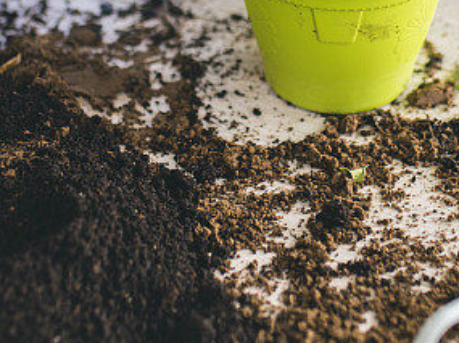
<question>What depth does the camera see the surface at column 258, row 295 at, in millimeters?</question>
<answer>522</answer>
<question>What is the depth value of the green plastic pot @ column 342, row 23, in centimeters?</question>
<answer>57.4</answer>
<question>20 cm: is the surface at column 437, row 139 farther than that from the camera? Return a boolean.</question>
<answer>True</answer>
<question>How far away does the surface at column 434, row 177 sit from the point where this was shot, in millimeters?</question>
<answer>577</answer>
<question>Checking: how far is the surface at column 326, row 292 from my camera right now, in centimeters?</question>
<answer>52.2</answer>
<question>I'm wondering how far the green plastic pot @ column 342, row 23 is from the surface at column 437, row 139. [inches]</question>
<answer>3.1</answer>
